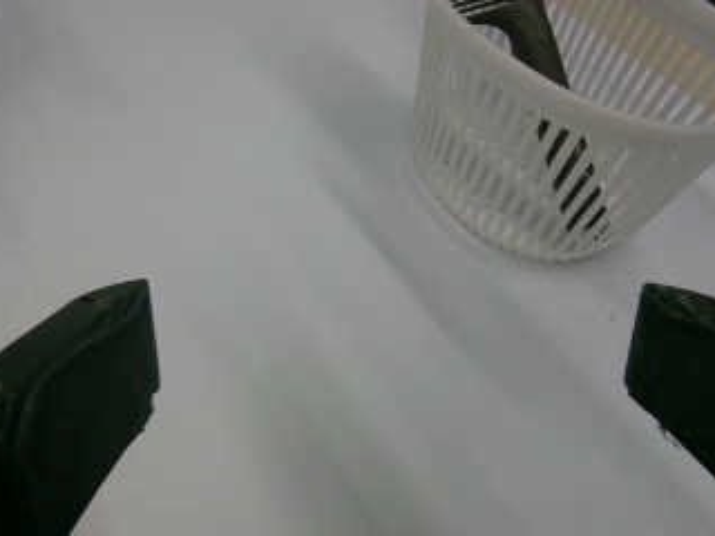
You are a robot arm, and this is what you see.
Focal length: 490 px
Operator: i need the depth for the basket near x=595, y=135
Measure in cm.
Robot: 16.0
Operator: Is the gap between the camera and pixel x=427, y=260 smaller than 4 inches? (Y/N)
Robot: N
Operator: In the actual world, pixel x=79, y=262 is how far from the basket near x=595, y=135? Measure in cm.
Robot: 22.1
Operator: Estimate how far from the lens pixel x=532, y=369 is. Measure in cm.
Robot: 20.8
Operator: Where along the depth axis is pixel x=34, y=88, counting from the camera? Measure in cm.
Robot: 28.1
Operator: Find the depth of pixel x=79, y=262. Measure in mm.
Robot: 223
